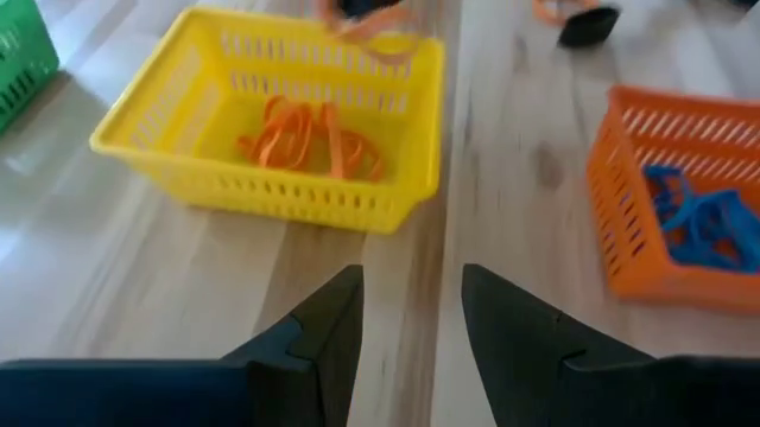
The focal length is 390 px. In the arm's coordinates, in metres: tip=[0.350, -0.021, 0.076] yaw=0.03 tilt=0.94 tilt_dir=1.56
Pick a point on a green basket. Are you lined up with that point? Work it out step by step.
Green basket: at (27, 51)
Where the gripper would land, going straight down: (395, 358)
Gap right in the image ≈ -0.229 m
Gap up in the image ≈ 0.171 m
Image right, in the arm's axes = (cos(yaw), sin(yaw)) = (cos(0.03), sin(0.03)) = (1.000, 0.030)
Image up, in the arm's axes = (-sin(yaw), cos(yaw)) = (-0.030, 1.000)
Move = gap right × image right + gap up × image up = -0.229 × (1.000, 0.030) + 0.171 × (-0.030, 1.000) = (-0.234, 0.164) m
Goal = tip + move = (0.350, -0.021) + (-0.234, 0.164) = (0.116, 0.143) m
Length of the move = √((-0.234)² + 0.164²) = 0.286 m
Lined up (within 0.02 m)? 0.286 ≥ 0.02, so no
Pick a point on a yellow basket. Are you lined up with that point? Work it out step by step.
Yellow basket: at (233, 58)
Where the gripper would land, going straight down: (395, 358)
Gap right in the image ≈ -0.102 m
Gap up in the image ≈ 0.169 m
Image right, in the arm's axes = (cos(yaw), sin(yaw)) = (cos(0.03), sin(0.03)) = (1.000, 0.030)
Image up, in the arm's axes = (-sin(yaw), cos(yaw)) = (-0.030, 1.000)
Move = gap right × image right + gap up × image up = -0.102 × (1.000, 0.030) + 0.169 × (-0.030, 1.000) = (-0.107, 0.166) m
Goal = tip + move = (0.350, -0.021) + (-0.107, 0.166) = (0.243, 0.145) m
Length of the move = √((-0.107)² + 0.166²) = 0.197 m
Lined up (within 0.02 m)? 0.197 ≥ 0.02, so no
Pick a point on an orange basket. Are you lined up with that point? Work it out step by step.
Orange basket: at (692, 134)
Where the gripper would land, going straight down: (395, 358)
Gap right in the image ≈ 0.174 m
Gap up in the image ≈ 0.120 m
Image right, in the arm's axes = (cos(yaw), sin(yaw)) = (cos(0.03), sin(0.03)) = (1.000, 0.030)
Image up, in the arm's axes = (-sin(yaw), cos(yaw)) = (-0.030, 1.000)
Move = gap right × image right + gap up × image up = 0.174 × (1.000, 0.030) + 0.120 × (-0.030, 1.000) = (0.170, 0.125) m
Goal = tip + move = (0.350, -0.021) + (0.170, 0.125) = (0.520, 0.104) m
Length of the move = √(0.170² + 0.125²) = 0.211 m
Lined up (within 0.02 m)? 0.211 ≥ 0.02, so no
